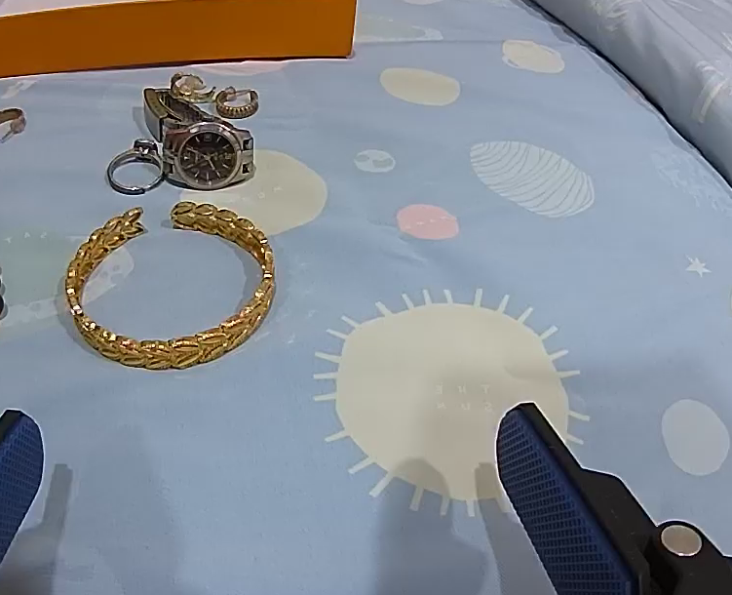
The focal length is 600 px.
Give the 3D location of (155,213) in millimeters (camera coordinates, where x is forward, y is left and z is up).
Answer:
(185, 67, 27)

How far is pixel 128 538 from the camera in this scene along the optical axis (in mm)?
116

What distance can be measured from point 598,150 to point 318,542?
0.200 meters

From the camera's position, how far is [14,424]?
0.315ft

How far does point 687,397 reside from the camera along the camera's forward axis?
0.526 feet

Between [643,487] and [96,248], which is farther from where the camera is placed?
[96,248]

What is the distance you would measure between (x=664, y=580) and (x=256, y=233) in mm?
144

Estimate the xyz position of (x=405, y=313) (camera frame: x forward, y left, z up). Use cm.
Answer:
(16.9, -1.1, -0.5)

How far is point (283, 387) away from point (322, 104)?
137 millimetres

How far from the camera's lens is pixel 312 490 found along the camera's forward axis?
132mm

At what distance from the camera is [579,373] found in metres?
0.162

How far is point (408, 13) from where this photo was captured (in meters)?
0.327

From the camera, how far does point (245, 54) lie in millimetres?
262

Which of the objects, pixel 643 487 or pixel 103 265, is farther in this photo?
pixel 103 265

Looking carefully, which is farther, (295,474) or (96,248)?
(96,248)

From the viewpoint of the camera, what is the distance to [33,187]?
186mm

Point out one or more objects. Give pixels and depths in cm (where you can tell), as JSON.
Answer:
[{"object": "gold leaf-pattern bangle", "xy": [171, 296]}, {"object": "orange box", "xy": [141, 8], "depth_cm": 23.3}]

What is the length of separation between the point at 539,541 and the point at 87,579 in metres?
0.091
